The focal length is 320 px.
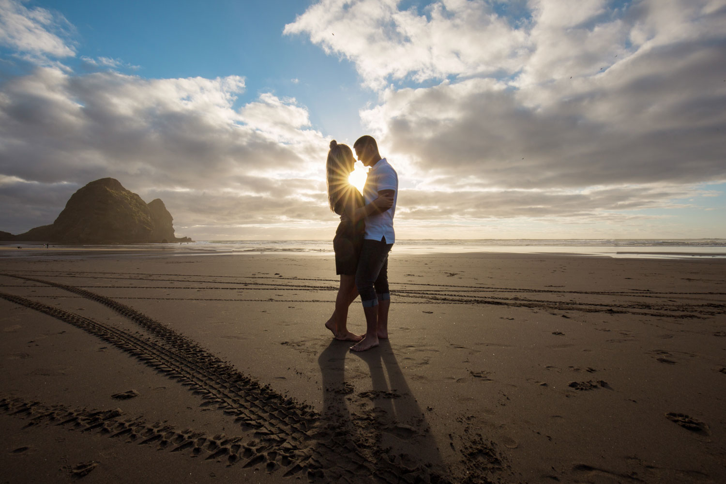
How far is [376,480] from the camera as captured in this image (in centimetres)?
140

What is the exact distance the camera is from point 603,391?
2186 millimetres

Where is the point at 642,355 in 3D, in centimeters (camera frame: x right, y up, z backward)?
(243, -99, -281)

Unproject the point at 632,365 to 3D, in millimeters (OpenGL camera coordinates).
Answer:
(2179, -996, -2607)

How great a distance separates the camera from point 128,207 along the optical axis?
71312 millimetres

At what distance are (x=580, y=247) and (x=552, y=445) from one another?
31380mm

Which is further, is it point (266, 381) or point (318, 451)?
point (266, 381)

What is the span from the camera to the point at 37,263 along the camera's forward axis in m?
13.1

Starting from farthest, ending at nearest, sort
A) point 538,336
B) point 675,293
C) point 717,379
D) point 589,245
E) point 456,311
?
point 589,245
point 675,293
point 456,311
point 538,336
point 717,379

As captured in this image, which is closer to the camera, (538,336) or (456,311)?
(538,336)

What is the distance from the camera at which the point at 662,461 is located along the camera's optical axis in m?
1.48

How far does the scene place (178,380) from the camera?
2.37 metres

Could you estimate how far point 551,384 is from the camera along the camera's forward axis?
90.8 inches

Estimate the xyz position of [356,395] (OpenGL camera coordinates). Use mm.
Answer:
(-45, -1045, -2199)

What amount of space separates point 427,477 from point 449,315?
3056 mm

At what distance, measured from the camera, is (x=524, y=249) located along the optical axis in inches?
909

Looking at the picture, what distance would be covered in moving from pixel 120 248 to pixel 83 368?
109ft

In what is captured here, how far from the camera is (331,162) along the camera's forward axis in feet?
10.8

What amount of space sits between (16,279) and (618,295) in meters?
13.4

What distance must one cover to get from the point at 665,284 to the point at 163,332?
30.7 ft

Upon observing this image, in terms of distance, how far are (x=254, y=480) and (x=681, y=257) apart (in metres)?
20.6

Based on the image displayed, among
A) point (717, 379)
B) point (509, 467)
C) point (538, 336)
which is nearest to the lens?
point (509, 467)

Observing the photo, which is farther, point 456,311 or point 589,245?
point 589,245
